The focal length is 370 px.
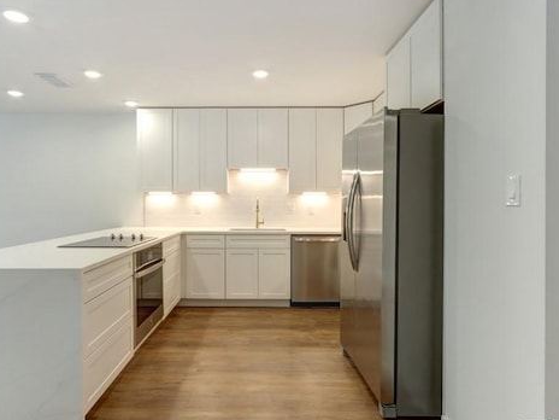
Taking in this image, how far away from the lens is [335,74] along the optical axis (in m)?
3.66

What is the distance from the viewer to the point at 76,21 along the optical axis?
2.50m

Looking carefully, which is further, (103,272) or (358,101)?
(358,101)

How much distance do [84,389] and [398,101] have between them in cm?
283

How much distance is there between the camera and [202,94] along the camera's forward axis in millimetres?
4274

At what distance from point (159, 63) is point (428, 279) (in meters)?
2.78

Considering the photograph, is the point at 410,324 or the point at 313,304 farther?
the point at 313,304

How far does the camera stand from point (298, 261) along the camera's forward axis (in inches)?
181

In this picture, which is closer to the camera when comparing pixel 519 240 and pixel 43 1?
pixel 519 240

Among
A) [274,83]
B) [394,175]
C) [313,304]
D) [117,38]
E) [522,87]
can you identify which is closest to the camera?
[522,87]

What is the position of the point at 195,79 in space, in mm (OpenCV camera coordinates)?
(-850, -1312, 3711)

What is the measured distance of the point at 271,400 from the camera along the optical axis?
237 centimetres

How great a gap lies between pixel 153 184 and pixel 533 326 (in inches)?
171

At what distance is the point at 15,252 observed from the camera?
234cm

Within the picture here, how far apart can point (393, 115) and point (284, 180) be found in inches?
120

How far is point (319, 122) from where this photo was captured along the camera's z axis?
490 cm

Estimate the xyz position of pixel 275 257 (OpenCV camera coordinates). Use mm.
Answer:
(-64, 590, 4599)

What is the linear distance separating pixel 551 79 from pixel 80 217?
5.38 meters

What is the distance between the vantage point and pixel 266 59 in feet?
10.7

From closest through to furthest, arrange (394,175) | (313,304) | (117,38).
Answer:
1. (394,175)
2. (117,38)
3. (313,304)

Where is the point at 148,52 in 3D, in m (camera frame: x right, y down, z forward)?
(-1.09, -1.30, 3.03)

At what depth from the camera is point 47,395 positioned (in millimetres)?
1849

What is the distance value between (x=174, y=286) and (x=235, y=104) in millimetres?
2379
